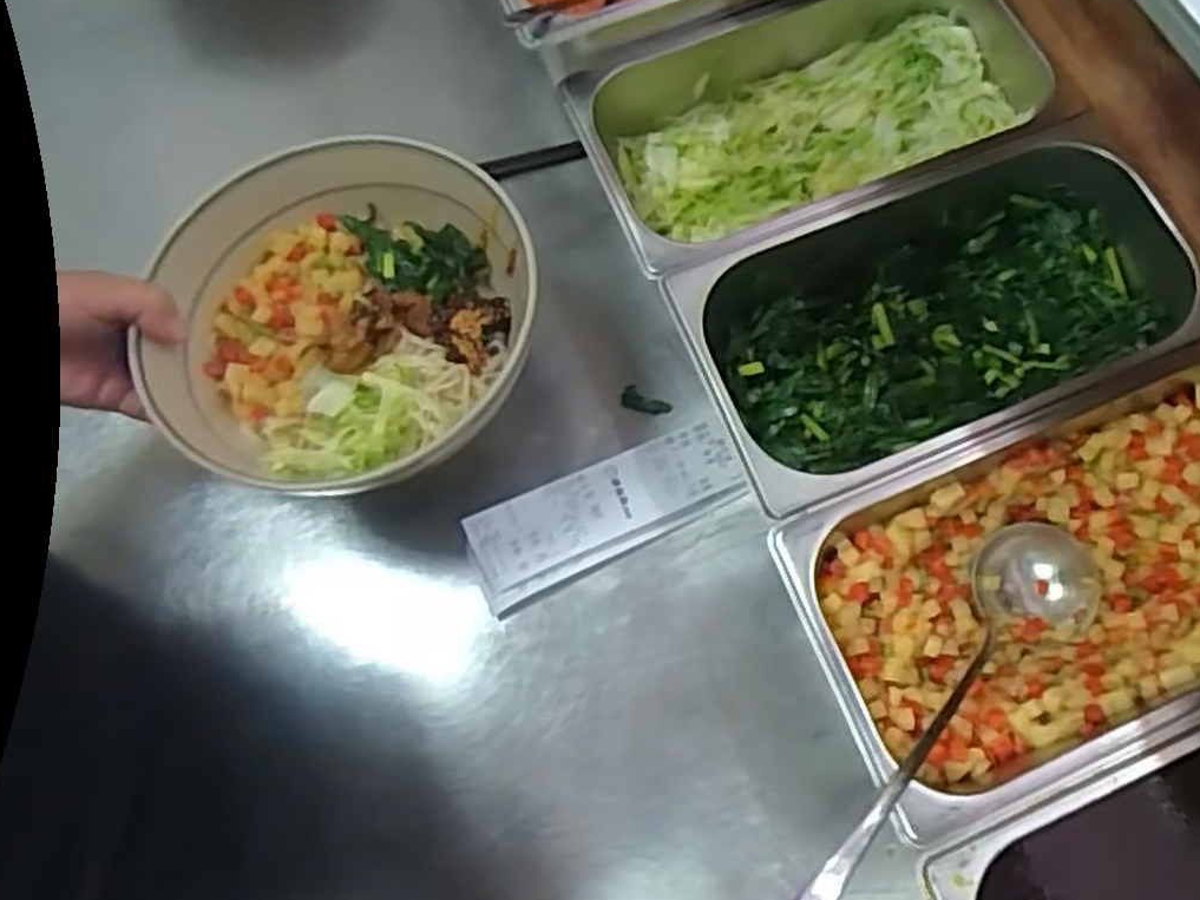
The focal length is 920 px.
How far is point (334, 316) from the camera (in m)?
0.519
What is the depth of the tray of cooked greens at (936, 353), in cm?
60.7
